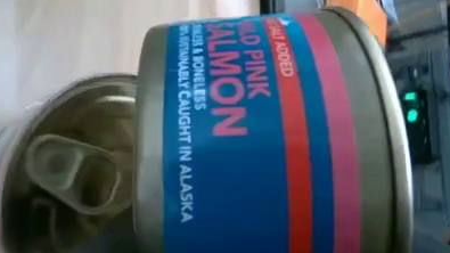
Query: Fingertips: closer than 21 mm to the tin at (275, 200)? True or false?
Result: false
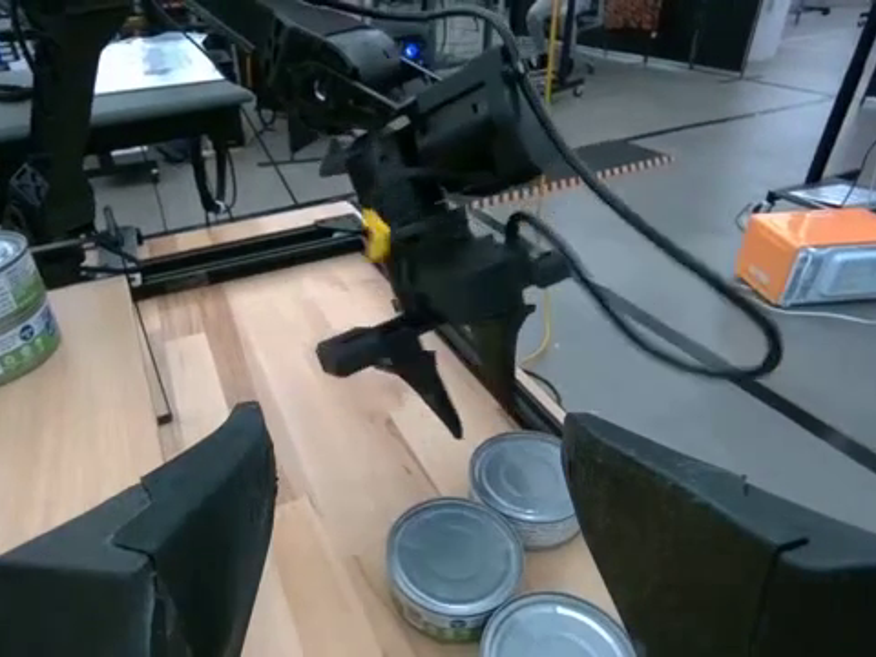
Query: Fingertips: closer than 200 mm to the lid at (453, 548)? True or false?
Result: false
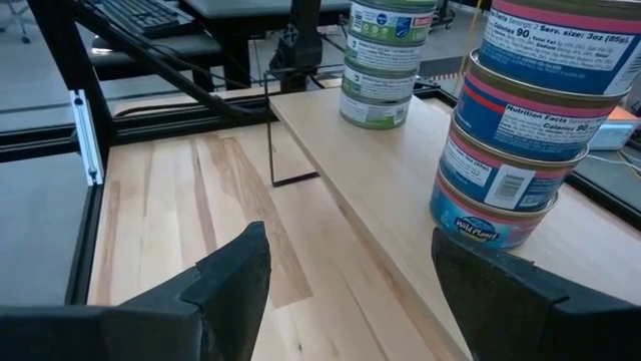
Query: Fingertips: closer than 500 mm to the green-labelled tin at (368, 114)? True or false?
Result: true
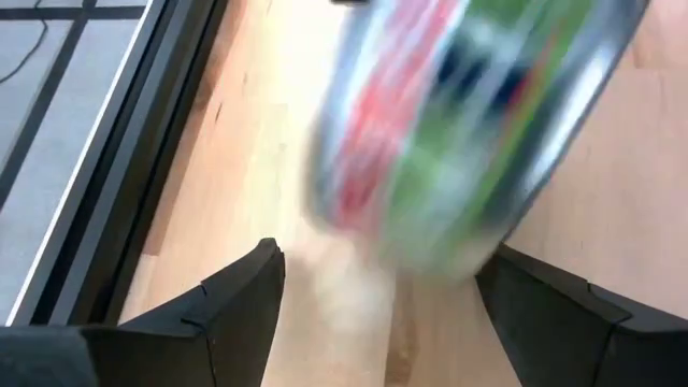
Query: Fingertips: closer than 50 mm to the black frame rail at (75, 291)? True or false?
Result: false
